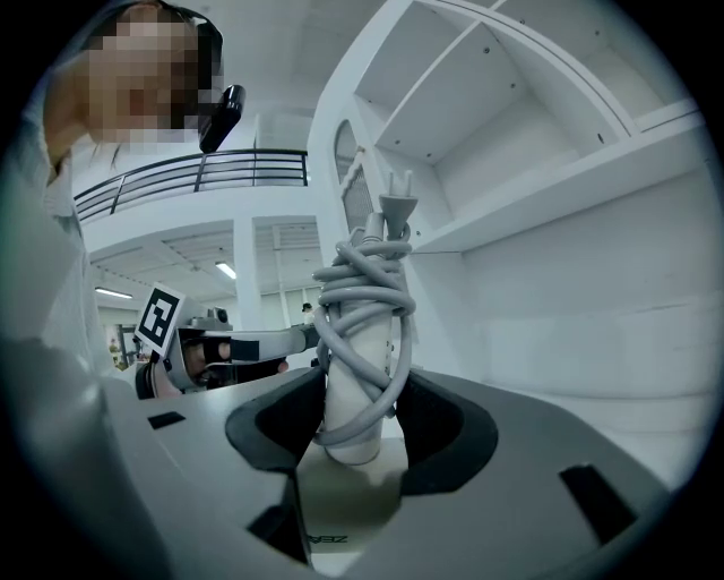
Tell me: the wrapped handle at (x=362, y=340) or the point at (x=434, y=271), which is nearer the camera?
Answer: the wrapped handle at (x=362, y=340)
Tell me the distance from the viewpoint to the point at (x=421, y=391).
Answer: 2.7 in
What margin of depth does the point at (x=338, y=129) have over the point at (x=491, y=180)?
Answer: 7.2 in
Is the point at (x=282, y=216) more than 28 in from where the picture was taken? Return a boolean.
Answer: true
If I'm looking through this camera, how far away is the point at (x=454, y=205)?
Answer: 18.1 in
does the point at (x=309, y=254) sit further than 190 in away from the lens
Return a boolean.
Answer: false
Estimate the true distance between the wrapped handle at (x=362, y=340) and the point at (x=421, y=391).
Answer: 1.5 in
